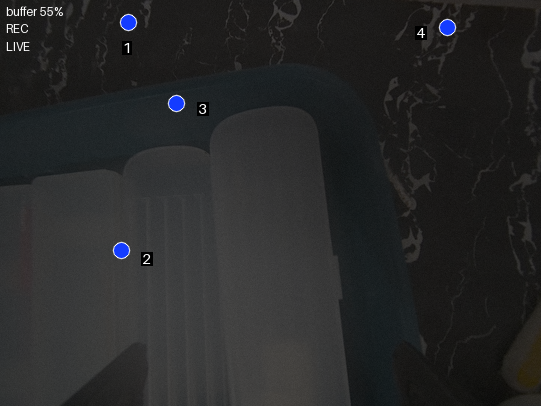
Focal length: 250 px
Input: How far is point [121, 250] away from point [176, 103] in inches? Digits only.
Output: 4.3
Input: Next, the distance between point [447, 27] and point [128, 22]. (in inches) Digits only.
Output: 11.4
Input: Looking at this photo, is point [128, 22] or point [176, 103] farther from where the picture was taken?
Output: point [128, 22]
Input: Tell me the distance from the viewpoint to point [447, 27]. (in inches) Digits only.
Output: 8.9
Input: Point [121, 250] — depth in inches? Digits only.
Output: 7.3
